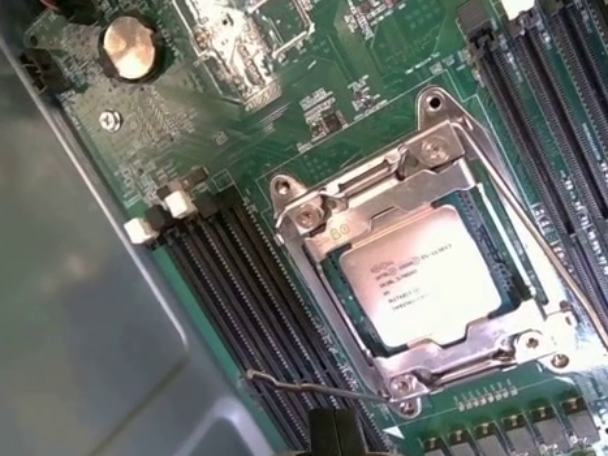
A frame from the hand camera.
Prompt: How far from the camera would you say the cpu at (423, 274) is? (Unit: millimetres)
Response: Roughly 166 millimetres

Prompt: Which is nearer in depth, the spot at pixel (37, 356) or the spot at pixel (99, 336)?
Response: The spot at pixel (37, 356)

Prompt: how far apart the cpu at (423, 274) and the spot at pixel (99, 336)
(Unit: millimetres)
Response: Roughly 108 millimetres

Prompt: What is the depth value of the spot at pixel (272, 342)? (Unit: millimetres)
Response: Roughly 196 millimetres

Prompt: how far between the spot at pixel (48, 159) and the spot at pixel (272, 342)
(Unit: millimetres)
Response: Roughly 105 millimetres

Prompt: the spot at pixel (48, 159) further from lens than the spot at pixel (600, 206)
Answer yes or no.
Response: Yes

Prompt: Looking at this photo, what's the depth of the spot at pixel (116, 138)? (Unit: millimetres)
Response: Roughly 193 millimetres

